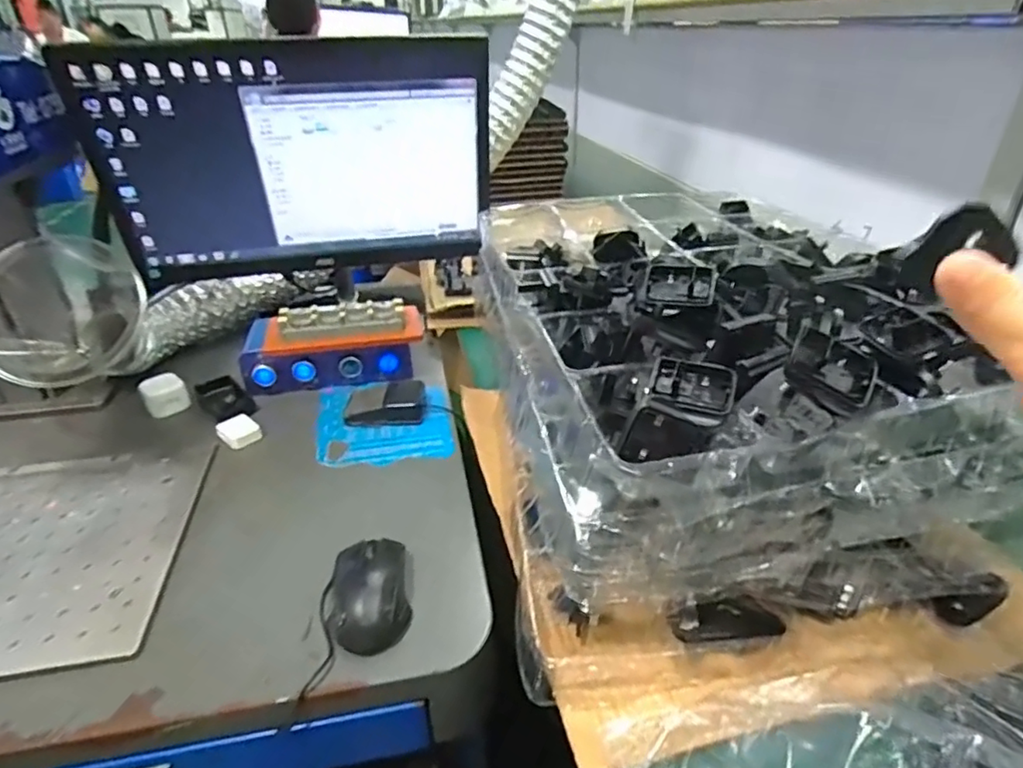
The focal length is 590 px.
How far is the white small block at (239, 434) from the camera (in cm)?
71.1
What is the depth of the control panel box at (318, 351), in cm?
81.1
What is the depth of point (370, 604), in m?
0.488
